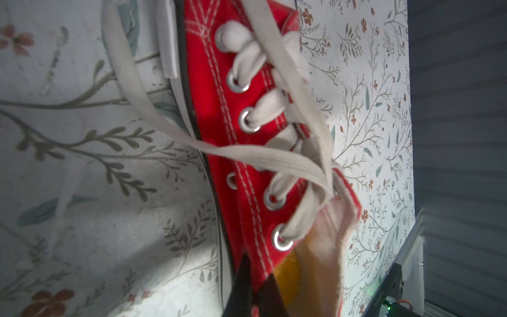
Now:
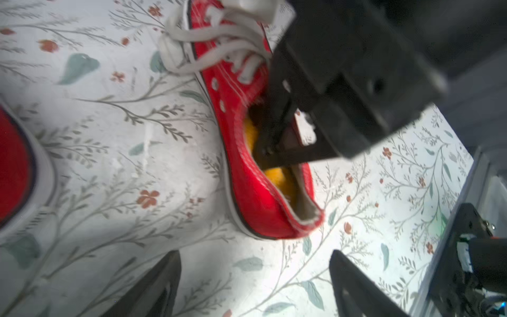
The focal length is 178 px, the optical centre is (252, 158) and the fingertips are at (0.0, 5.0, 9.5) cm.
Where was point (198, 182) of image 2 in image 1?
[150, 267]
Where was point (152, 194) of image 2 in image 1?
[58, 297]
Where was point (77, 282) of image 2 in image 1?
out of view
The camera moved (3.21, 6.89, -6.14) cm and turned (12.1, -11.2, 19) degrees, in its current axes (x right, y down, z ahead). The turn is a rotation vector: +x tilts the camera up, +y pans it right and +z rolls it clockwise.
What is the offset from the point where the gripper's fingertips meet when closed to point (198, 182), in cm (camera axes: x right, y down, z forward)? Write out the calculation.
In image 1: (150, 267)
Lens distortion: small
With the camera's turn undone = (150, 267) rotated by (-12.1, 11.2, -19) degrees = (228, 342)
Disparity in y = 342 − 182 = 160 px
Pixels from centre = 342 − 158 = 184 px
Depth = (focal length × move down − pixels from centre × move ahead) ÷ disparity = (178 × 6.89 − 184 × (-6.14)) ÷ 160 = (1226.42 − (-1129.76)) ÷ 160 = 2356.18 ÷ 160 = 14.7 cm
Right of the camera = (x − centre x) × depth ÷ focal length = (198 − 252) × 14.7 ÷ 178 = -4.5 cm
Down from the camera = (y − centre y) × depth ÷ focal length = (182 − 158) × 14.7 ÷ 178 = 2.0 cm
From the fingertips = (right, down, depth) − fingertips = (-4.5, 2.0, 14.7) − (0.0, 5.0, 9.5) = (-4.5, -3.0, 5.2) cm
Would closing now pinch that exact spot? no
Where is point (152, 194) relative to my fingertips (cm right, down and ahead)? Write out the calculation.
In image 1: (58, 297)
Lens distortion: small
With the camera's turn undone = (58, 297) rotated by (-12.1, 11.2, -19) degrees = (148, 397)
Disparity in y = 397 − 194 = 203 px
Pixels from centre = 397 − 158 = 239 px
Depth = (focal length × move down − pixels from centre × move ahead) ÷ disparity = (178 × 6.89 − 239 × (-6.14)) ÷ 203 = (1226.42 − (-1467.46)) ÷ 203 = 2693.88 ÷ 203 = 13.3 cm
Right of the camera ≈ -7.5 cm
Down from the camera ≈ 2.5 cm
From the fingertips = (right, down, depth) − fingertips = (-7.5, 2.5, 13.3) − (0.0, 5.0, 9.5) = (-7.5, -2.5, 3.8) cm
Would closing now pinch that exact spot? no
